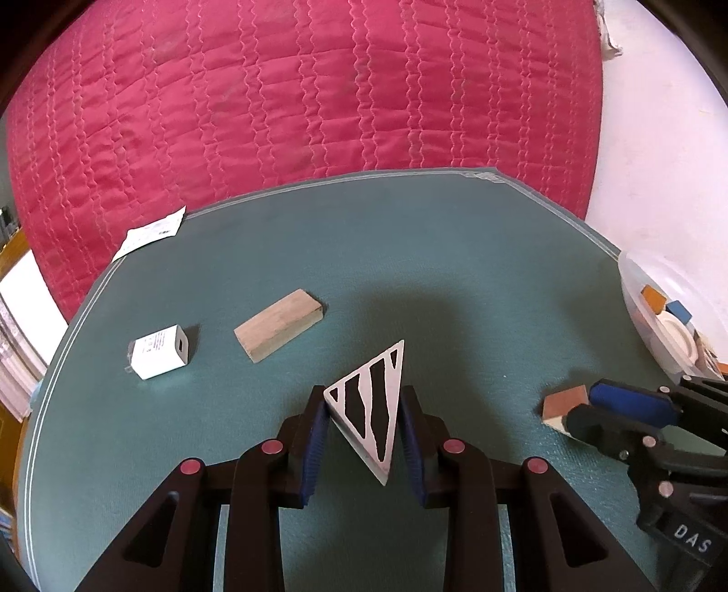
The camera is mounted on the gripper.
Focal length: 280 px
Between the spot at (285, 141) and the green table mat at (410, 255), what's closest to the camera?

the green table mat at (410, 255)

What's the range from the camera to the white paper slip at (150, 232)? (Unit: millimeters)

roughly 369 millimeters

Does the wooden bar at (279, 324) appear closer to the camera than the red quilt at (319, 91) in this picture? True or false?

true

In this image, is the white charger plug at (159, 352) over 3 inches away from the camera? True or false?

true

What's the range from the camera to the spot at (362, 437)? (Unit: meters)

roughly 0.094 meters

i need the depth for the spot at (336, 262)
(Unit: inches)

roughly 10.0 inches

